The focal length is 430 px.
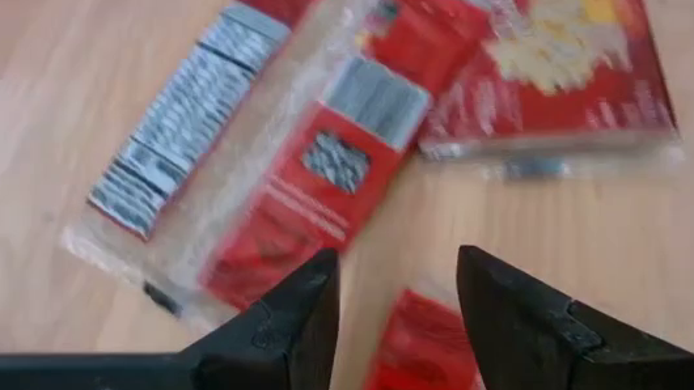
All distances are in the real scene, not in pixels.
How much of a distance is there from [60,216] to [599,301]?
0.752 ft

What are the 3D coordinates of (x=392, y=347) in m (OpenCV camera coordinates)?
(0.016, 0.055, 0.153)

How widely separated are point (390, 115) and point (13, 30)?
0.20 metres

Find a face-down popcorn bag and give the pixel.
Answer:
(270, 151)

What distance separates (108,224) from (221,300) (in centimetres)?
6.2

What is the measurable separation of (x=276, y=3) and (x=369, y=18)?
4.3cm

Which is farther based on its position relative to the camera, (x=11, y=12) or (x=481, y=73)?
(x=11, y=12)

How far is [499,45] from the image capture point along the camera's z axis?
0.601ft

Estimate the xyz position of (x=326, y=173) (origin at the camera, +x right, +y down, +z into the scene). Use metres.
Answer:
(-0.008, -0.009, 0.172)

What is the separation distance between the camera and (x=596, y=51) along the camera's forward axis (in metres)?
0.18

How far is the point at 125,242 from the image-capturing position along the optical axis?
0.599 feet

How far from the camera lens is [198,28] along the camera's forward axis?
210 mm

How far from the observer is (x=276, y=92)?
18.0 centimetres

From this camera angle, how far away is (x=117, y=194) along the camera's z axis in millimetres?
181

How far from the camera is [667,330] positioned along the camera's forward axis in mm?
160

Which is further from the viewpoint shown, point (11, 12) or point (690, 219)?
point (11, 12)

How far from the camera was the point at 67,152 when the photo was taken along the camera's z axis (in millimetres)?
197

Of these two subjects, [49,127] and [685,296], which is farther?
[49,127]
